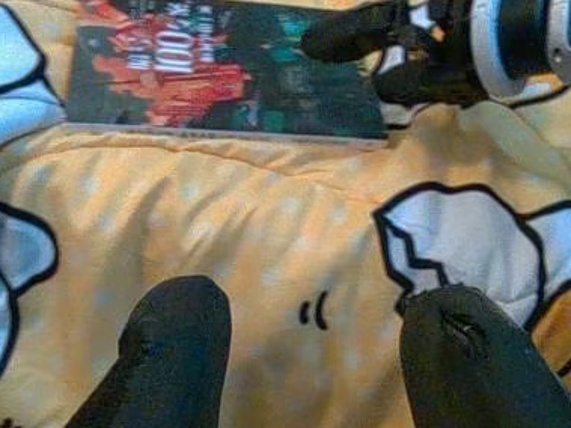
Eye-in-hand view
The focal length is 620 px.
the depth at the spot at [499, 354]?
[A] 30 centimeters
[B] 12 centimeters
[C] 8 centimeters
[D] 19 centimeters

C

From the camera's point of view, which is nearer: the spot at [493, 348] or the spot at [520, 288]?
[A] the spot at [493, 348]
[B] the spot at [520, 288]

A

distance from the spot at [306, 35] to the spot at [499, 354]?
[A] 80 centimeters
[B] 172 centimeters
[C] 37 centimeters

C

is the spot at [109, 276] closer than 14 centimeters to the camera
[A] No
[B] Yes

A

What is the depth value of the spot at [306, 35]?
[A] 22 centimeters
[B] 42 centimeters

B

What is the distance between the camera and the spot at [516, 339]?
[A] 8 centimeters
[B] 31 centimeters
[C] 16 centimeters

A

